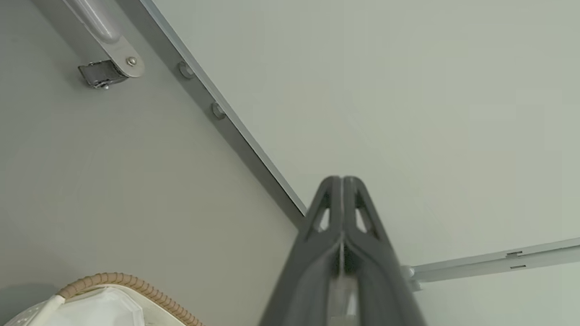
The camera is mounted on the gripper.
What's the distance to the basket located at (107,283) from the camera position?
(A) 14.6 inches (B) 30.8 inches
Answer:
(A)
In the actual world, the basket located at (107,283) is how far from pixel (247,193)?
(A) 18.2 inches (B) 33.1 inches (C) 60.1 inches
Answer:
(A)
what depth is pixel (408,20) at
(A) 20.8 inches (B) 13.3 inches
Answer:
(A)
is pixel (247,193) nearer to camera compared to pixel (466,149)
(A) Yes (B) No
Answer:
(B)
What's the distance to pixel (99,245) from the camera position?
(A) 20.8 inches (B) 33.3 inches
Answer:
(A)
